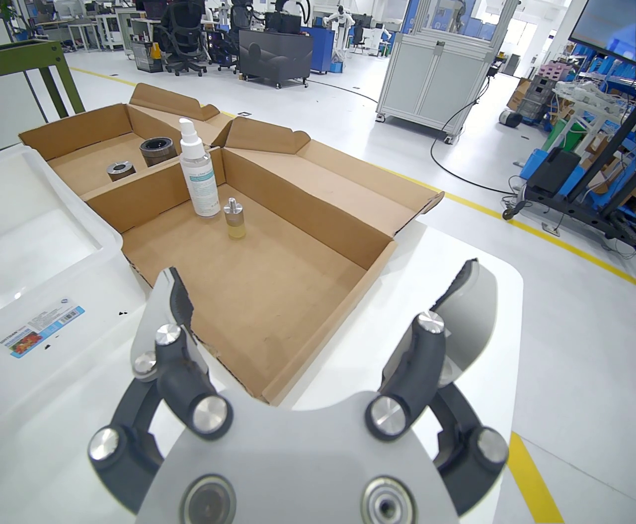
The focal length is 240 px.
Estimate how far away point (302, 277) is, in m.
0.320
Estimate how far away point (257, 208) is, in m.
0.406
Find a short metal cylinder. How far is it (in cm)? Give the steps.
Location: (157, 150)
Edge pixels: (142, 155), (173, 143)
Size in the image = √((173 - 142)² + (155 - 143)²) = 33 px
Actual size ≈ 5.2 cm
Distance from the camera = focal length × actual size / size in the image = 240 × 5.2 / 33 = 37.8 cm
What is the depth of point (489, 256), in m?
0.378
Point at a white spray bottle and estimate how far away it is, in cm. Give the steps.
Location: (197, 168)
Edge pixels: (184, 118), (210, 217)
Size in the image = √((210 - 184)² + (217 - 118)²) = 102 px
Actual size ≈ 14.1 cm
Distance from the camera = focal length × actual size / size in the image = 240 × 14.1 / 102 = 33.2 cm
